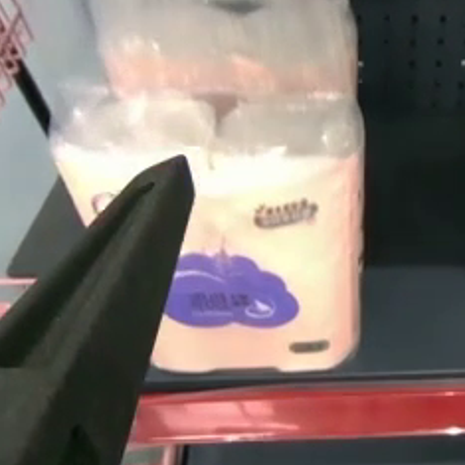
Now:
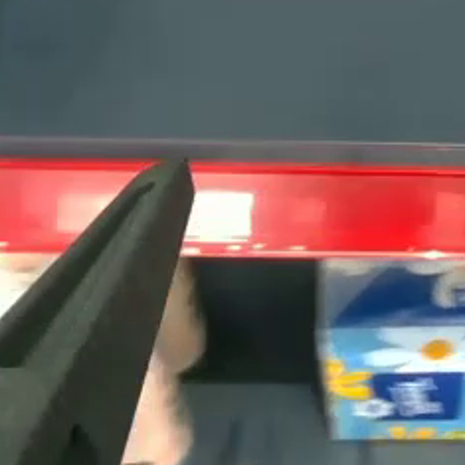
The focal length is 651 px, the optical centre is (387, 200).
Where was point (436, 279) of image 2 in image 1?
out of view
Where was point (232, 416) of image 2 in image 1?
[404, 300]
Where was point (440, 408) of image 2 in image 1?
out of view
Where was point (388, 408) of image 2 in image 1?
out of view
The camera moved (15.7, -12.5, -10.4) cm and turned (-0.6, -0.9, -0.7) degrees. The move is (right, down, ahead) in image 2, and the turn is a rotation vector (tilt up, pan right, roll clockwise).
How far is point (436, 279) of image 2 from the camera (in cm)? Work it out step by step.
In image 1: out of view, so can't triangulate
Estimated depth ≈ 44.7 cm
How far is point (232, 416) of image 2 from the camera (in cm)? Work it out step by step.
In image 1: (404, 300)
Lens distortion: small
Without the rotation = (404, 300) rotated by (0.6, 0.9, 0.7) degrees = (413, 293)
Shift in x = 413 - 232 = 181 px
Pixels from centre = 413 - 387 = 26 px
Depth = (focal length * move right - pixels from centre * move ahead) / shift = (651 * 15.7 - 26 * (-10.4)) / 181 = (10220.7 - (-270.4)) / 181 = 10491.1 / 181 = 58.0 cm
